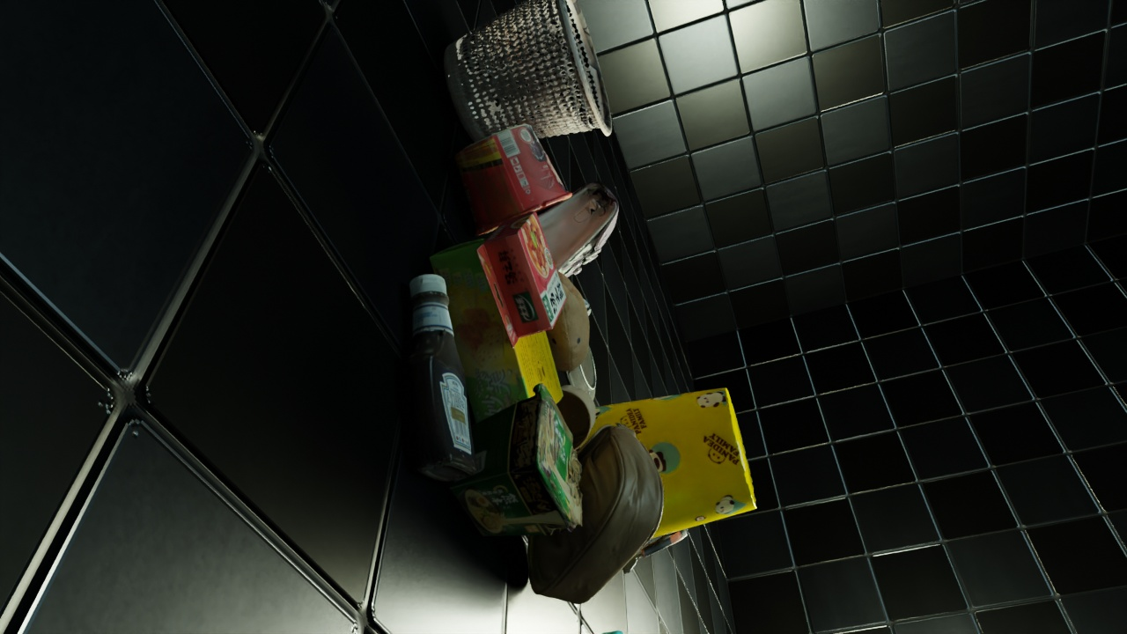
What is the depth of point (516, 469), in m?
0.75
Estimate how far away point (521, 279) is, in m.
0.86
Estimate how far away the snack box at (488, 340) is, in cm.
94.0
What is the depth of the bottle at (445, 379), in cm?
76.0
